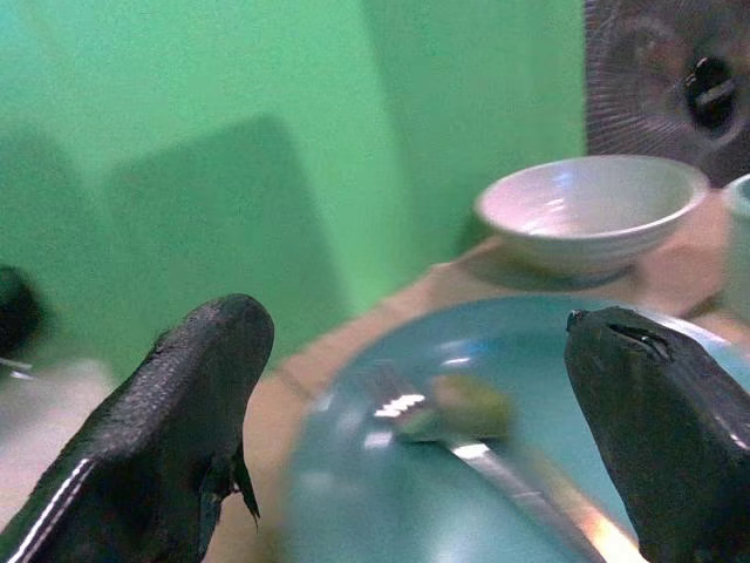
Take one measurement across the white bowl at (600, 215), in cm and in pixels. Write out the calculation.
Real span ≈ 14.8 cm
Endpoints: (479, 215), (684, 215)
Span in the image = 684 − 479 = 205 px
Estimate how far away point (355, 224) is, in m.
0.37
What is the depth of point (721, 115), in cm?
61.7
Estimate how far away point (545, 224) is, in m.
0.42
